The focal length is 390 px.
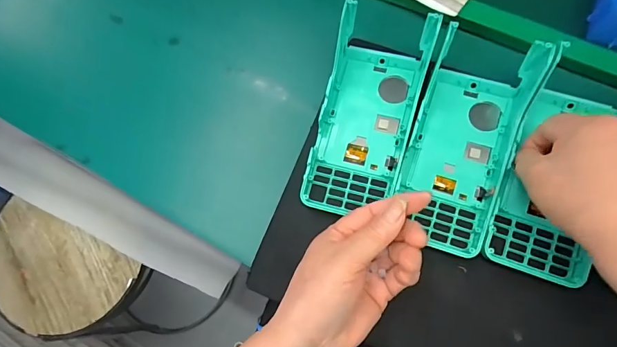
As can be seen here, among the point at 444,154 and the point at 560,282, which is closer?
the point at 560,282

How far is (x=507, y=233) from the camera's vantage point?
1.024 ft

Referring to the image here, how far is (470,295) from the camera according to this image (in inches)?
12.01

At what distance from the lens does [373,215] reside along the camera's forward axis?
10.85 inches

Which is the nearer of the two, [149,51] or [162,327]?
[149,51]

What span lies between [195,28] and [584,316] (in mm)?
575

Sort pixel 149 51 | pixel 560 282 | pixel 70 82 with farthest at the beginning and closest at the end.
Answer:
1. pixel 149 51
2. pixel 70 82
3. pixel 560 282

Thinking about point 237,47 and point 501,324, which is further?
point 237,47

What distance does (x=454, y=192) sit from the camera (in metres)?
0.322

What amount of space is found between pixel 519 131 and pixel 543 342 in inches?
6.35

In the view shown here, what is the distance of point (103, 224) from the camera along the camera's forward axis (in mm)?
593

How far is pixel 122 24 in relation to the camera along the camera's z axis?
0.520 meters

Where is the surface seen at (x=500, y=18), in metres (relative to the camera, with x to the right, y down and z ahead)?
(0.172, -0.138, 0.365)

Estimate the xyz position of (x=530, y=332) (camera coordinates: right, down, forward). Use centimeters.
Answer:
(16.7, 12.0, 28.7)

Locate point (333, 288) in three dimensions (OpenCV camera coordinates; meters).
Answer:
(0.015, 0.074, 0.242)

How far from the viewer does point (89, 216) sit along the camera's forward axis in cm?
59.4

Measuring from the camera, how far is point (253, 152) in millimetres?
677

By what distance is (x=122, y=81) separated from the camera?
0.538 metres

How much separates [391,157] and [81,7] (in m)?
0.433

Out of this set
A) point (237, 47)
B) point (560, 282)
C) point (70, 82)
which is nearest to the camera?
point (560, 282)

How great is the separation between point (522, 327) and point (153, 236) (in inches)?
19.97

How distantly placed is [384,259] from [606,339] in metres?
0.160

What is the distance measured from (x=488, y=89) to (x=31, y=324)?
712 millimetres
